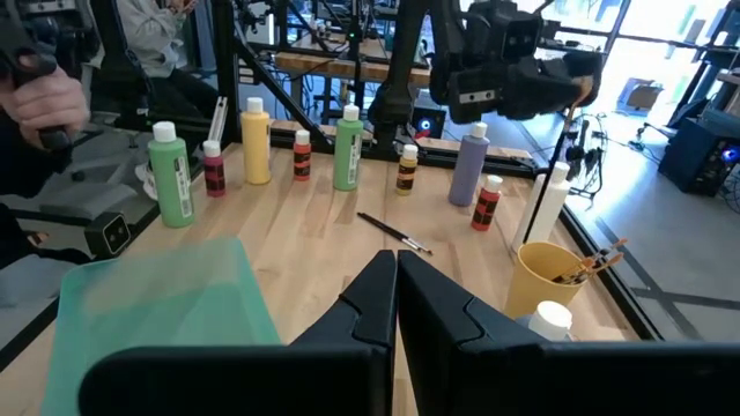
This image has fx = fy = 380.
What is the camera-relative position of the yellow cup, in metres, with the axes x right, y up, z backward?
0.228, -0.067, -0.477
